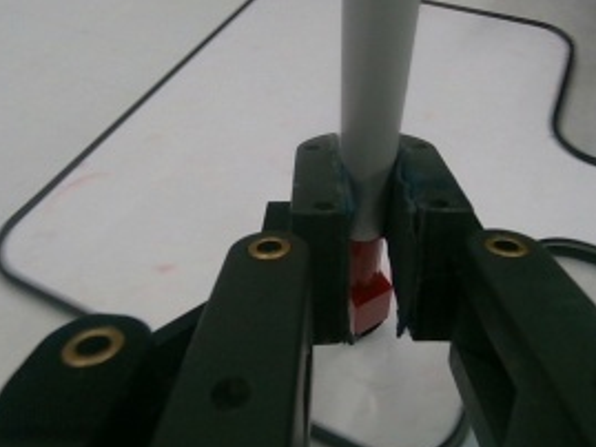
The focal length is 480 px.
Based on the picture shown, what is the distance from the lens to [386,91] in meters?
0.085

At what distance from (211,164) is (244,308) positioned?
123 millimetres

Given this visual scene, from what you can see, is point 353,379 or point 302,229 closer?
point 302,229

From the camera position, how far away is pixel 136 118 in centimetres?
20.0

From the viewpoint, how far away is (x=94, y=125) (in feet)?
0.676

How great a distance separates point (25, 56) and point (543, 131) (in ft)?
0.793

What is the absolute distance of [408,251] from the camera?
0.284ft

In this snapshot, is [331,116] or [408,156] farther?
[331,116]

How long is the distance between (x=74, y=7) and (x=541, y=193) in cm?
25.8

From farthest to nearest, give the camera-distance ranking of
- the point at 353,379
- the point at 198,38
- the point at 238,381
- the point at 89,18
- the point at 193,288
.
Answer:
the point at 89,18 > the point at 198,38 > the point at 193,288 > the point at 353,379 > the point at 238,381

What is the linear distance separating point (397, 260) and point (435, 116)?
0.107 metres

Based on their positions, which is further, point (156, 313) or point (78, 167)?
point (78, 167)

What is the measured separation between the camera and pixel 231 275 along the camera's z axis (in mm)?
71

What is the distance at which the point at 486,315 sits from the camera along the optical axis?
0.068 meters

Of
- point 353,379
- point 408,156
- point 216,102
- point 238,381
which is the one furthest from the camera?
point 216,102

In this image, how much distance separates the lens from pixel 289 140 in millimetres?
184

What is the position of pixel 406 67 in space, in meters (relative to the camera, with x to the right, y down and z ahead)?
(0.020, -0.028, 0.084)

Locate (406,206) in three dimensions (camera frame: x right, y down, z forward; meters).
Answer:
(0.020, -0.003, 0.087)

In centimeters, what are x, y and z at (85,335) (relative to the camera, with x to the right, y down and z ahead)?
(-2.7, 1.4, 6.5)

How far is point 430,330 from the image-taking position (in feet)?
0.286

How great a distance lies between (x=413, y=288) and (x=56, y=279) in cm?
12.0

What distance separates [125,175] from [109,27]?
0.116 metres

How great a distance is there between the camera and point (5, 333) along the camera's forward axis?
0.151m
